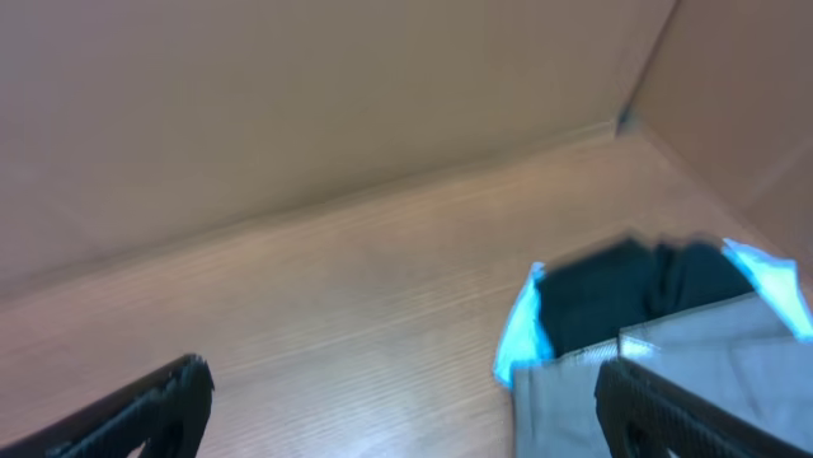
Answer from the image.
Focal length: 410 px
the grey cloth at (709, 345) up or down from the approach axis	down
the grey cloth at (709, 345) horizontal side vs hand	right
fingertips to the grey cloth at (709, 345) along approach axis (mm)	179
